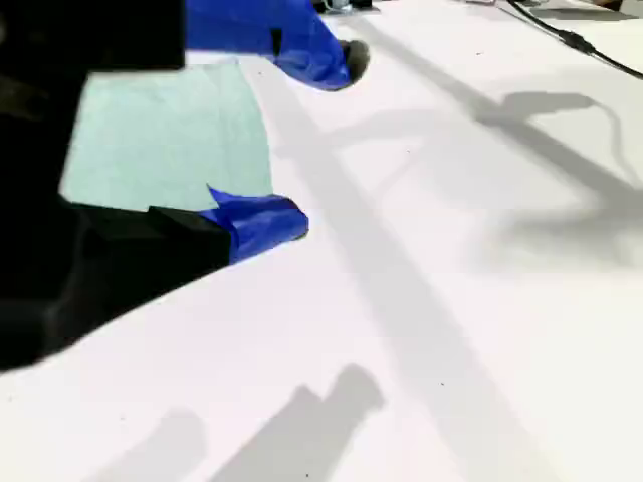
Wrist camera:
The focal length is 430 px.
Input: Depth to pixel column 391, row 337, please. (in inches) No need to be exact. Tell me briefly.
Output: Depth: 6 inches.
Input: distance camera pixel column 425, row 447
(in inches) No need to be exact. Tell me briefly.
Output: 5 inches from the camera.
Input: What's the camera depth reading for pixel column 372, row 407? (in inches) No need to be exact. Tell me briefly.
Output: Around 5 inches.
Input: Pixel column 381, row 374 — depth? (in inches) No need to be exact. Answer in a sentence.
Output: It's about 5 inches away.
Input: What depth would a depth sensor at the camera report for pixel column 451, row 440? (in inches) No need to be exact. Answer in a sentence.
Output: I'd estimate 5 inches.
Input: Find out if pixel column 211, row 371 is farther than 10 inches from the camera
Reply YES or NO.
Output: NO.
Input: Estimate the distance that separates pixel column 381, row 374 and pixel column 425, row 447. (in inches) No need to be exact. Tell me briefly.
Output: About 1 inch.
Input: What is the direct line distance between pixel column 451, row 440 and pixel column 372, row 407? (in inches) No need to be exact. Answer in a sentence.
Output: I'd say 1 inch.
